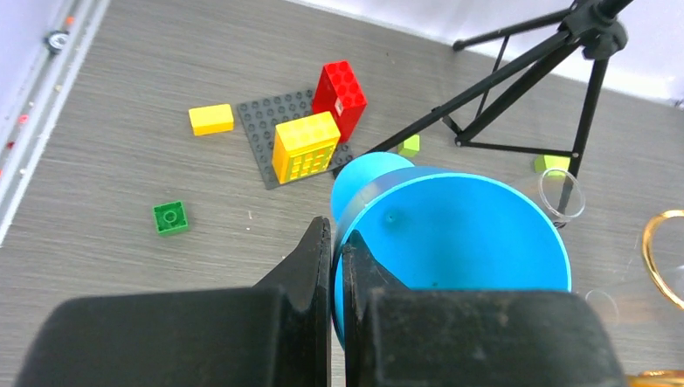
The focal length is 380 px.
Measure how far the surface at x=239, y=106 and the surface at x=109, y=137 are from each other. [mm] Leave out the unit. 161
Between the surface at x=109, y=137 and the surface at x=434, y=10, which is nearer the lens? surface at x=109, y=137
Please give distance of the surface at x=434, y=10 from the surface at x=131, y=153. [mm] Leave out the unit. 517
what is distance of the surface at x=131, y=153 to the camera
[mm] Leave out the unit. 461
